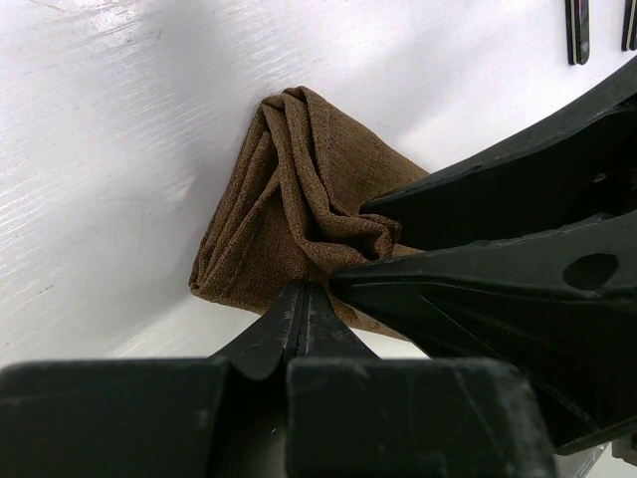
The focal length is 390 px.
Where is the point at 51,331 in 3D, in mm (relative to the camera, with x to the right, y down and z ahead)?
(-96, 31, 136)

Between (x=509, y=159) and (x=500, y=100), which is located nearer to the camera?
(x=509, y=159)

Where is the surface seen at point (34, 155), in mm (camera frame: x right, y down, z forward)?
(-88, -27, 119)

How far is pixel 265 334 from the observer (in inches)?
3.59

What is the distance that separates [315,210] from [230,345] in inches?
2.38

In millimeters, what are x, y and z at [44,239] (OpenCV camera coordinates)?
(-91, -2, 127)

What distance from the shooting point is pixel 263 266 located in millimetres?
146

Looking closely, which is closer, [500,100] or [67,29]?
[67,29]

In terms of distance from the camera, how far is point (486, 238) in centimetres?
12.9

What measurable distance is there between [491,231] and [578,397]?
5.4 cm

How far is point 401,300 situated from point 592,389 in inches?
1.88

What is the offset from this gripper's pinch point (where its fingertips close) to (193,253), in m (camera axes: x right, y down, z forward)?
(-0.046, -0.013, 0.008)

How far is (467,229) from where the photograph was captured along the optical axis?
5.09 inches

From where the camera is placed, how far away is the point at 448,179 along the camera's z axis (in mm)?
119

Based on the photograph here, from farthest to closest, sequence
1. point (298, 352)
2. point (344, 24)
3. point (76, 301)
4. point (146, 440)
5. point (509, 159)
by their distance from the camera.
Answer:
point (344, 24) > point (76, 301) > point (509, 159) > point (298, 352) > point (146, 440)

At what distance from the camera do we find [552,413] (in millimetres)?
100

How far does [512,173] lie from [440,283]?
0.04 metres

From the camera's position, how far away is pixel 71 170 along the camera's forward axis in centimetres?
12.5

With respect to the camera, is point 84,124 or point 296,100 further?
point 296,100

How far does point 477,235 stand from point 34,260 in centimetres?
14.7

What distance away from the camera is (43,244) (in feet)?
0.42

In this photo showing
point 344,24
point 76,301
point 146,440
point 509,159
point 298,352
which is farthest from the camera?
point 344,24

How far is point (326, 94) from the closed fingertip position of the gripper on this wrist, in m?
0.08

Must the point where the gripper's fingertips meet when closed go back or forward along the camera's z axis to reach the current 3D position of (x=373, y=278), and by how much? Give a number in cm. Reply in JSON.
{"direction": "back", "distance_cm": 3.9}

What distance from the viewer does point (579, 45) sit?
26.3cm

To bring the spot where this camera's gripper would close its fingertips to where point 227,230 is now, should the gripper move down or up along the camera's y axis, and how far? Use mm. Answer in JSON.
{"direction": "up", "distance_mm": 22}
